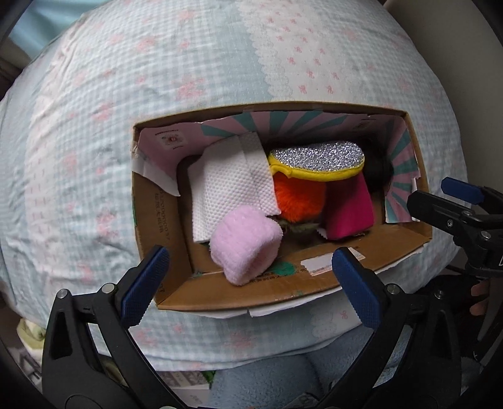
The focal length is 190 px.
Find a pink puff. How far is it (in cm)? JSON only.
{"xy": [245, 240], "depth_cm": 16.4}
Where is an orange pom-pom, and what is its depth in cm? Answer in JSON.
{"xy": [301, 199], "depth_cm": 19.2}
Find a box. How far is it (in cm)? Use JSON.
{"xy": [194, 284], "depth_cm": 18.4}
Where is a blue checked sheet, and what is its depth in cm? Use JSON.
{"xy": [129, 63], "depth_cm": 24.5}
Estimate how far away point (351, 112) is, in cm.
17.4
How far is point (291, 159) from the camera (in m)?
0.18
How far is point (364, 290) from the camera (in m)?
0.07
